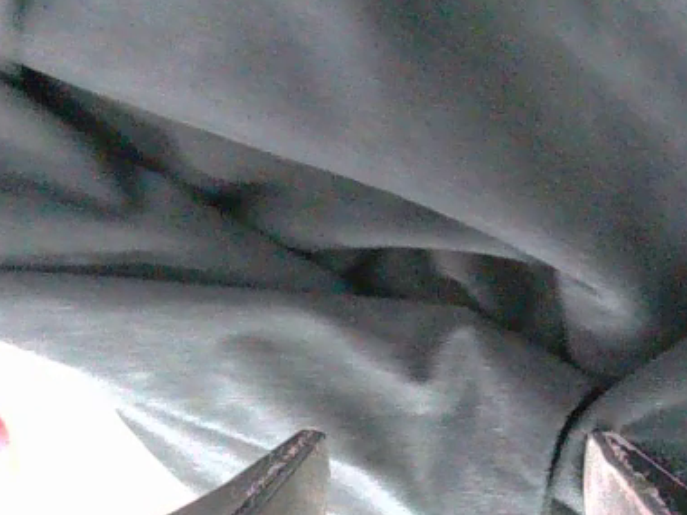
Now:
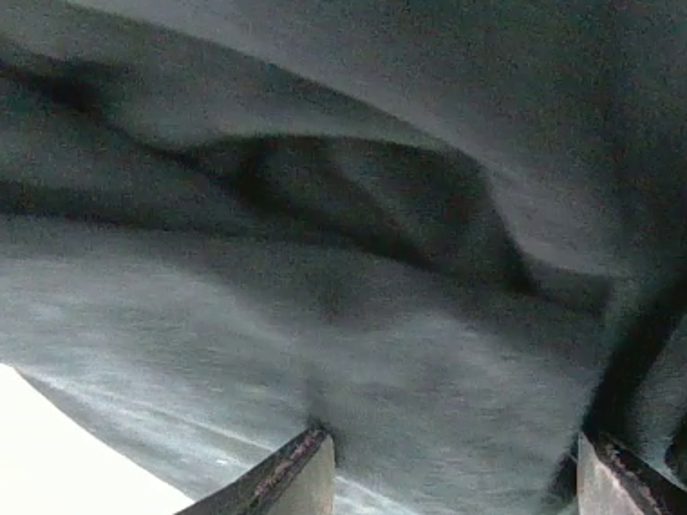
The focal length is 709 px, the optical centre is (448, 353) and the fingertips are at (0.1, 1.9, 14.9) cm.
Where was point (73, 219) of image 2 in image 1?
[222, 286]
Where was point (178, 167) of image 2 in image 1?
[309, 264]
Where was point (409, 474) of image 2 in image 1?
[446, 496]
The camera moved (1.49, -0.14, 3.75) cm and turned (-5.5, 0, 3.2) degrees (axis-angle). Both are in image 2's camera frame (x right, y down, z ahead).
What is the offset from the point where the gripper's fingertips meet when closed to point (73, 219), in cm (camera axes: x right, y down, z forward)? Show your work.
Match in image 1: (222, 286)
Lens distortion: small
Corrected for the turn = (222, 286) rotated by (5.5, 0, -3.2) degrees = (214, 230)
Shift in x = 214 - 73 = 141 px
Pixels from centre = 214 - 448 = -234 px
Depth = (focal length * move right - pixels from centre * move ahead) / shift = (709 * 1.49 - (-234) * 3.75) / 141 = (1056.41 - (-877.5)) / 141 = 1933.91 / 141 = 13.7 cm
Right of the camera = (x - centre x) * depth / focal length = (73 - 448) * 13.7 / 709 = -7.2 cm
Down from the camera = (y - centre y) * depth / focal length = (219 - 353) * 13.7 / 709 = -2.6 cm
From the fingertips = (right, down, depth) - fingertips = (-7.2, -2.6, 13.7) - (0.1, 1.9, 14.9) = (-7.3, -4.5, -1.2) cm
Between the fingers? no
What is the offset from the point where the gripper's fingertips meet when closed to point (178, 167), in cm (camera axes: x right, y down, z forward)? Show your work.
Match in image 1: (309, 264)
Lens distortion: small
Corrected for the turn = (309, 264) rotated by (5.5, 0, -3.2) degrees = (300, 202)
Shift in x = 300 - 178 = 122 px
Pixels from centre = 300 - 448 = -148 px
Depth = (focal length * move right - pixels from centre * move ahead) / shift = (709 * 1.49 - (-148) * 3.75) / 122 = (1056.41 - (-555)) / 122 = 1611.41 / 122 = 13.2 cm
Right of the camera = (x - centre x) * depth / focal length = (178 - 448) * 13.2 / 709 = -5.0 cm
Down from the camera = (y - centre y) * depth / focal length = (167 - 353) * 13.2 / 709 = -3.5 cm
From the fingertips = (right, down, depth) - fingertips = (-5.0, -3.5, 13.2) - (0.1, 1.9, 14.9) = (-5.1, -5.4, -1.7) cm
Between the fingers? no
